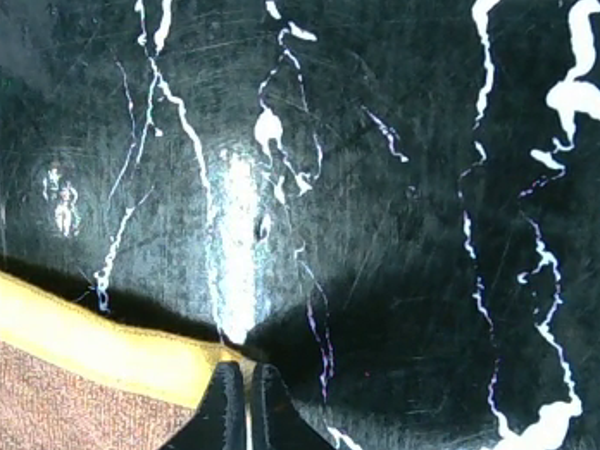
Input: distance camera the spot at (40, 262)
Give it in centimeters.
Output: 16.1cm
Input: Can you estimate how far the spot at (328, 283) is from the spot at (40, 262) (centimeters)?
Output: 7.2cm
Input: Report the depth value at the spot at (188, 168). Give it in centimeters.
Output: 14.4cm
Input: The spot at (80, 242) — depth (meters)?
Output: 0.156m
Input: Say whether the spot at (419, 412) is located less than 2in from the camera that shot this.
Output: no
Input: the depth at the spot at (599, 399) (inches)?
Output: 5.2in
